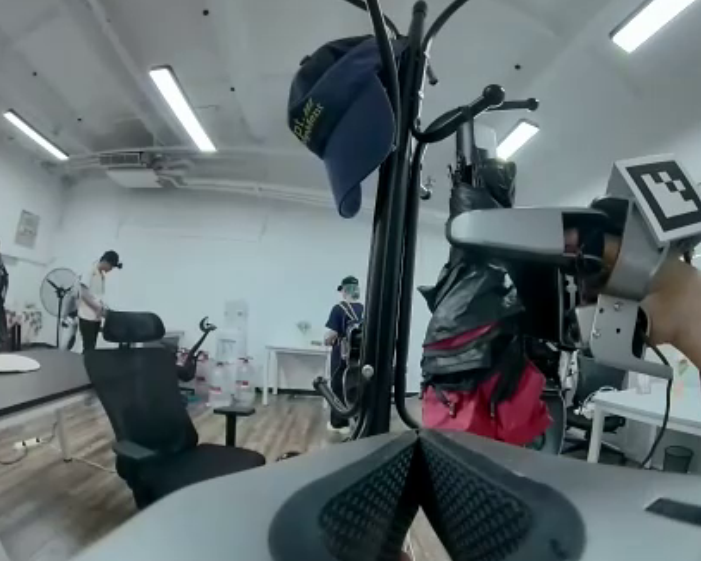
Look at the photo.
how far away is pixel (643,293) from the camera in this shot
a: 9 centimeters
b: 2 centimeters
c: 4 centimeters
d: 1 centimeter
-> a: 9 centimeters
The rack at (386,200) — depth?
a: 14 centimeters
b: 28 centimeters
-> b: 28 centimeters
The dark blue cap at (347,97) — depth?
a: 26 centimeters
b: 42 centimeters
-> a: 26 centimeters
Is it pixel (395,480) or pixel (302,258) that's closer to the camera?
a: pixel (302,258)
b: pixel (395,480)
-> b: pixel (395,480)
